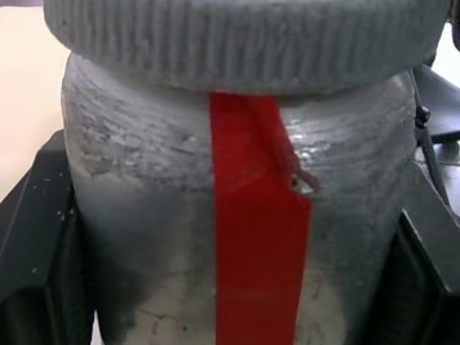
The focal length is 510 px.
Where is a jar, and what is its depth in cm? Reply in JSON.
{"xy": [147, 231], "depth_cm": 6.0}
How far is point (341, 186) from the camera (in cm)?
5.7
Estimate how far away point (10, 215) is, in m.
0.068
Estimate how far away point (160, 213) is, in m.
0.058
